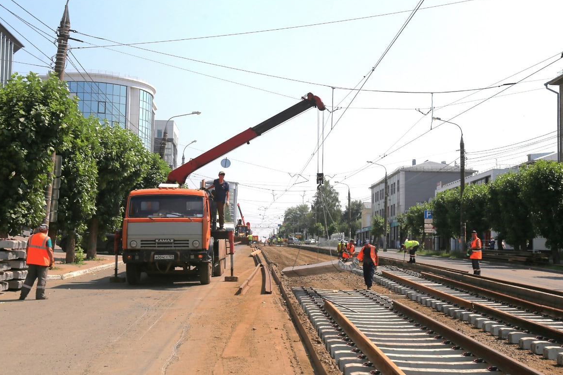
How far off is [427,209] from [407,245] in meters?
30.0

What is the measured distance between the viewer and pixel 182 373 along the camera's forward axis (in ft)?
20.5

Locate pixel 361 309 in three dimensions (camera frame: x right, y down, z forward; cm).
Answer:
(171, 261, 1163)

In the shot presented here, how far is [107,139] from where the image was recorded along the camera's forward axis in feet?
79.4

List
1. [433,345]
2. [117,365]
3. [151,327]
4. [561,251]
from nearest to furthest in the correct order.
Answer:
[117,365] < [433,345] < [151,327] < [561,251]

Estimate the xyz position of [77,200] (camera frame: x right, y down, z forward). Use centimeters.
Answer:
(-796, 51, 2149)

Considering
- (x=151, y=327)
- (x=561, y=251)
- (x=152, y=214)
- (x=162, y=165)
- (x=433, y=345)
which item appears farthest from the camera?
(x=561, y=251)

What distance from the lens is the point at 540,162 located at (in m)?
34.1

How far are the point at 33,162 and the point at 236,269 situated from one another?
44.0 ft

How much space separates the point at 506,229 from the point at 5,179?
33882 mm

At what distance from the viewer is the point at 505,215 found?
38.5 metres

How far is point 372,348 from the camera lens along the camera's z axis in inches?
259

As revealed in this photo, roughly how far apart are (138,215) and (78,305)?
4561 mm

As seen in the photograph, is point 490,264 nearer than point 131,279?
No

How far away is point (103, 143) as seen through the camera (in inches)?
954

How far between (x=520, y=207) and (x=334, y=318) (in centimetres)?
3143

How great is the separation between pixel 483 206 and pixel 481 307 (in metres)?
35.8

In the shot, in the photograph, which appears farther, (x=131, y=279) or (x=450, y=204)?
(x=450, y=204)

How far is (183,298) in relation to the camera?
44.4 feet

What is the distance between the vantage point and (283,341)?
8.08m

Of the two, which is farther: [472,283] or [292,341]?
[472,283]

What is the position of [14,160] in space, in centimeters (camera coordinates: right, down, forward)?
(-703, -71, 1453)

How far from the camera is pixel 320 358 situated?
6.84 meters
